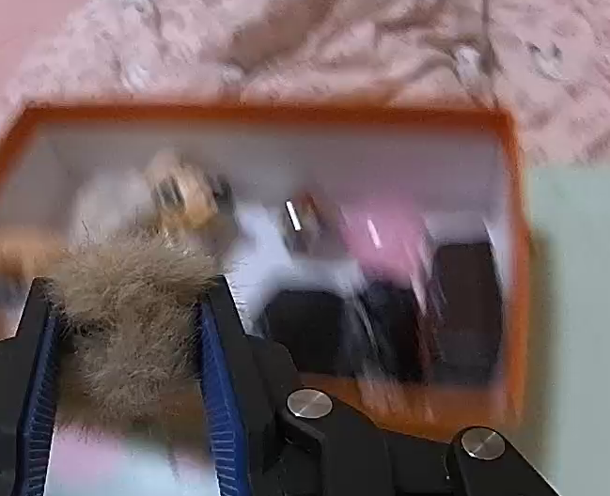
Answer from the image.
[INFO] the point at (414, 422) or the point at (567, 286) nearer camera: The point at (414, 422).
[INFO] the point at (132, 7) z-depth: 78.3 centimeters.
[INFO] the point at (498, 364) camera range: 18.9 centimeters.
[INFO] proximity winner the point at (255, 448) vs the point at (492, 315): The point at (255, 448).
